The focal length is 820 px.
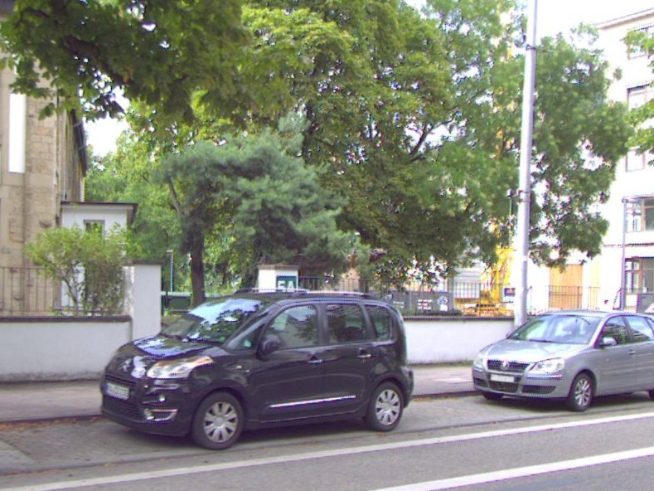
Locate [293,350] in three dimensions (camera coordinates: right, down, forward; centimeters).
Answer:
(-38, 112, 922)

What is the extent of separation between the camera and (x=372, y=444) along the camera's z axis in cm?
865

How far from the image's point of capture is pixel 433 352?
18569 millimetres

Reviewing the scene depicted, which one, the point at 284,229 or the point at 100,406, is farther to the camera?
the point at 284,229

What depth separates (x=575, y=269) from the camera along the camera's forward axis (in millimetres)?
78139

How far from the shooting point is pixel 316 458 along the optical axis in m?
7.89

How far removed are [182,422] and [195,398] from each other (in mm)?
318

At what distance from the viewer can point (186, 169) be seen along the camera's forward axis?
2196 cm

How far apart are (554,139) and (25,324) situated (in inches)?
1027

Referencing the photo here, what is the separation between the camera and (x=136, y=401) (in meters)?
8.44

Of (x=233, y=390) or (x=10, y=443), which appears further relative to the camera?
(x=233, y=390)

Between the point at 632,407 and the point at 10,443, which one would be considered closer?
the point at 10,443

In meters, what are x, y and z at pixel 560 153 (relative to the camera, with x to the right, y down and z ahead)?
(8.08, -3.09, 32.00)

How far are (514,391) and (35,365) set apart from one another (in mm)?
7714

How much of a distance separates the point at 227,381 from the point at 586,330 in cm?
687

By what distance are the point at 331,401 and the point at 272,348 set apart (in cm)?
113

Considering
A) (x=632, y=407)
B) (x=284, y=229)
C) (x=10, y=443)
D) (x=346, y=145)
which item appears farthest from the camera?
(x=346, y=145)

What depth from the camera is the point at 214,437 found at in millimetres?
8529

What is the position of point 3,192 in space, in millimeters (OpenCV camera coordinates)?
(-7435, -1241, 17968)

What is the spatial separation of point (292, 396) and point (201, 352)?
1.39 meters

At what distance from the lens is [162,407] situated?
27.0 feet

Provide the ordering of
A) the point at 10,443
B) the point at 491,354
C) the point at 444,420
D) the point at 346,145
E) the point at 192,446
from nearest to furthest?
the point at 10,443 → the point at 192,446 → the point at 444,420 → the point at 491,354 → the point at 346,145

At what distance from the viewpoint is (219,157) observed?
22.0m
